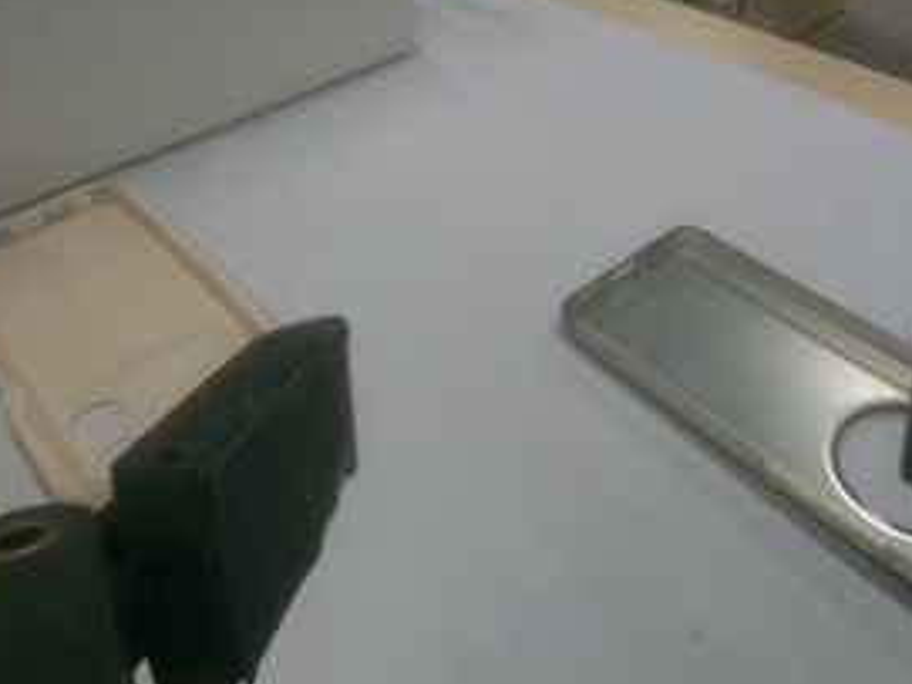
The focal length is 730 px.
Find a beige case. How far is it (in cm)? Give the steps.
Location: (99, 315)
Endpoints: (0, 400), (167, 225)
Size in pixels = √((167 - 0)² + (400 - 225)²) = 242 px
Real size ≈ 9.6 cm
Depth = focal length · real size / size in pixels = 730 · 9.6 / 242 = 29.0 cm
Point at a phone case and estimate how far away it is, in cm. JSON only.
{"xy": [731, 348], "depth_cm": 27.5}
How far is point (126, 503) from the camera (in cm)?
6.3
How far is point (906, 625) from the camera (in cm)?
20.0
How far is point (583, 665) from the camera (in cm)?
19.3
